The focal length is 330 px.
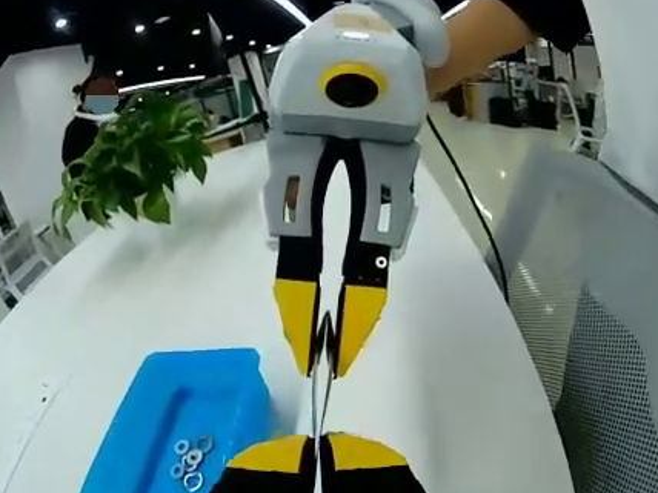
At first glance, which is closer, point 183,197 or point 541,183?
point 541,183

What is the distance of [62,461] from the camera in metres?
0.199

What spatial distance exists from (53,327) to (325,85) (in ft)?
2.202

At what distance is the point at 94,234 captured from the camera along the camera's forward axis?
990 mm

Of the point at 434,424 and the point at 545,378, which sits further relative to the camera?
the point at 545,378

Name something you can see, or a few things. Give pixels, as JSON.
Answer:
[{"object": "tweezers", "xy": [319, 381]}]

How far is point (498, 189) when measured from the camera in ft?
8.534

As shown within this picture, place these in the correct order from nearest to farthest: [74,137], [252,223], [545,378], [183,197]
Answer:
[545,378] < [252,223] < [183,197] < [74,137]

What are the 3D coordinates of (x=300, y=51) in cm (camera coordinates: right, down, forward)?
(-1.0, -7.9, 11.4)

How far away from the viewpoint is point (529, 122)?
4.327 metres

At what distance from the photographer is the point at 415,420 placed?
8.45 inches

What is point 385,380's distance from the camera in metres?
0.255

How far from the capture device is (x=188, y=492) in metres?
0.179

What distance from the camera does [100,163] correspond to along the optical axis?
0.508m

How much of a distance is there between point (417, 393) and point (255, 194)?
0.678 meters

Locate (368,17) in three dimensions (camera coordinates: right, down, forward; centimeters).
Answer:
(1.8, -10.3, 11.8)

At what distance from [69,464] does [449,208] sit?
63.9 centimetres

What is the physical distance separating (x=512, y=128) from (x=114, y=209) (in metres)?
5.610
